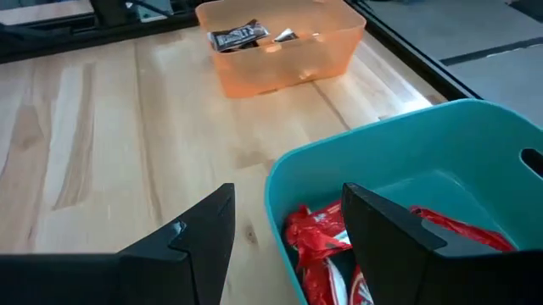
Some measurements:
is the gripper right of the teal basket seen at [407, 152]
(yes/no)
No

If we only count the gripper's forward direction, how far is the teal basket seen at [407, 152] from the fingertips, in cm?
12.1 cm

